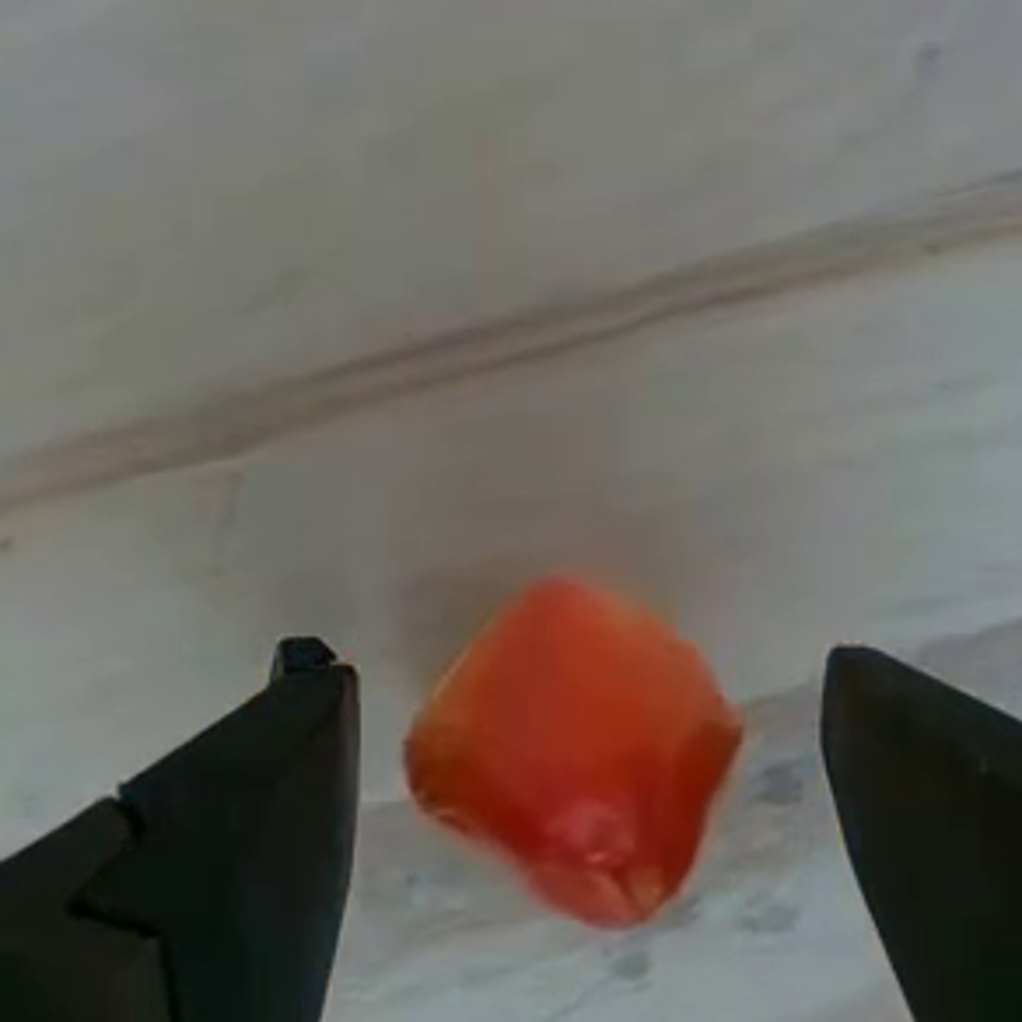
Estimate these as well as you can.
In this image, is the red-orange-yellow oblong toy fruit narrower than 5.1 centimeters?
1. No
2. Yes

2.

